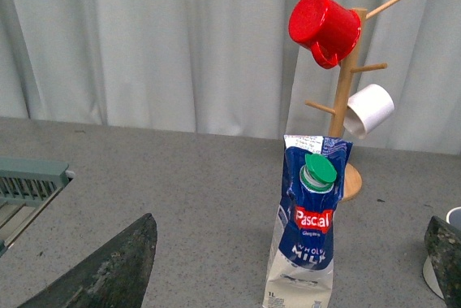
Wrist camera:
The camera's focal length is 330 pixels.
The depth of the cup at 323,27 is 15.4 inches.
The true width of the cup at 323,27 is 3.5 inches.
